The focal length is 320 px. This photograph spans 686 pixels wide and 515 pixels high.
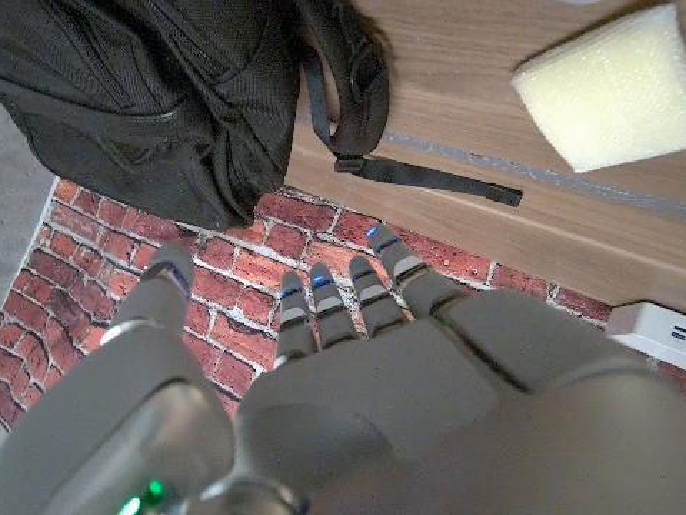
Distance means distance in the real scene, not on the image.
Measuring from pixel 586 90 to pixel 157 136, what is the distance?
0.294m

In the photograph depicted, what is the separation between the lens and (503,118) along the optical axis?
297 mm

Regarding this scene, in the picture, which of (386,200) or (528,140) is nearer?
(528,140)

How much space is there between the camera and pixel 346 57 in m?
0.249

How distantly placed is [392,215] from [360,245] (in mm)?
86

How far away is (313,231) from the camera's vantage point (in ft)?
2.185

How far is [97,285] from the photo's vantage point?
72.4cm

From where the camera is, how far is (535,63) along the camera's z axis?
0.769 ft

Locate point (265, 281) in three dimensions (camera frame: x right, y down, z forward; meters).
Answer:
(-0.170, 0.047, 0.661)

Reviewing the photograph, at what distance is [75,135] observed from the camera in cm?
31.2

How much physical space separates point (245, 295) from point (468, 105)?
1.708 feet

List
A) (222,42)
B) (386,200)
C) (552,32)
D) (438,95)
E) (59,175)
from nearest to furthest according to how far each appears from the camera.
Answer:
(222,42) < (552,32) < (438,95) < (59,175) < (386,200)

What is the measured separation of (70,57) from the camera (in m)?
0.192

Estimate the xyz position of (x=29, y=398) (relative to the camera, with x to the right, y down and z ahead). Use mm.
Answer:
(-801, 331, 692)

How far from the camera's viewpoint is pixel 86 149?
318mm

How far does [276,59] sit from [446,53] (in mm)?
131

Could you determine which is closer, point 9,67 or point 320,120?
point 9,67

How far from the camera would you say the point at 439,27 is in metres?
0.244

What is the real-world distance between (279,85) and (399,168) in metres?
0.227

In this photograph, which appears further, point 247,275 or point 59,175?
point 247,275

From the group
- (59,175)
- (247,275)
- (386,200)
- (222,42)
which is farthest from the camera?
(247,275)

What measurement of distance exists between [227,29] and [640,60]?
22.8 cm

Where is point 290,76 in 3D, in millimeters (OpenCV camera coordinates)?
(-41, -126, 242)
